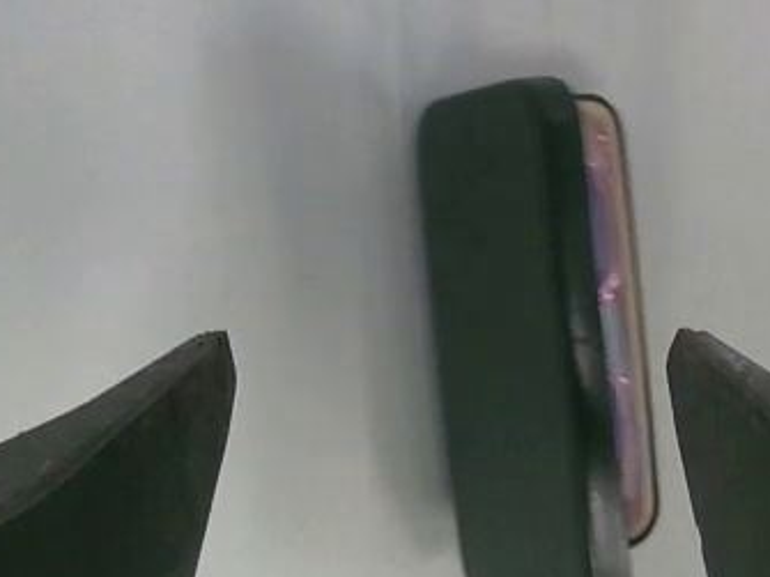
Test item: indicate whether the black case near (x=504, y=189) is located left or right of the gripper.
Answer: right
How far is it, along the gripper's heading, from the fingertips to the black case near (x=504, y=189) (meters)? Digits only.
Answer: 0.081
